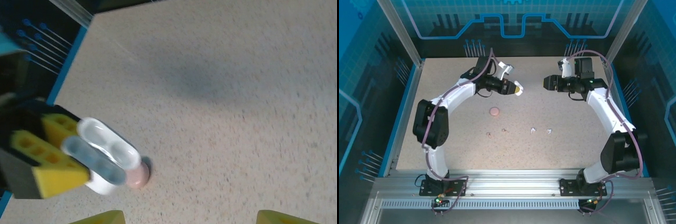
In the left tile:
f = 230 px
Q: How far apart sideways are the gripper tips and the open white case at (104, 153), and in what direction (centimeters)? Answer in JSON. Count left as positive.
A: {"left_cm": 7.4}
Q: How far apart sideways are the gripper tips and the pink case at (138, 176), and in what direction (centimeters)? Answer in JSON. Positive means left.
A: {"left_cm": 8.6}
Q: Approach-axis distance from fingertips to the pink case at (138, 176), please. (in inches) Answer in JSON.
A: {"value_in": 9.9}
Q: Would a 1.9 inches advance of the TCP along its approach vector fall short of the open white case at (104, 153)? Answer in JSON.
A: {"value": true}
